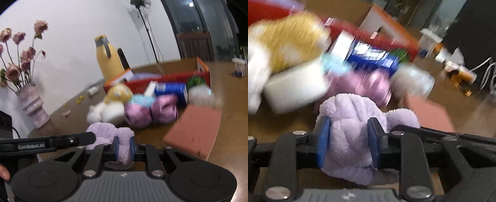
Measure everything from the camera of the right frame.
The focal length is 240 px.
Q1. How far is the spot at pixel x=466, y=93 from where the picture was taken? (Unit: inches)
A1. 22.6 inches

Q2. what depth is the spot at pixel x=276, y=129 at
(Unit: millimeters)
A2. 215 millimeters

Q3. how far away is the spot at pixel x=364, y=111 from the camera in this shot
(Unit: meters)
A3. 0.157 meters

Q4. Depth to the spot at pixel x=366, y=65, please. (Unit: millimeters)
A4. 327 millimeters

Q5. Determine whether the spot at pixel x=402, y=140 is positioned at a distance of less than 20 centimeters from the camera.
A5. yes

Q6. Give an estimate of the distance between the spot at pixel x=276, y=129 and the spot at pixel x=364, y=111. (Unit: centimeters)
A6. 10.5 centimeters

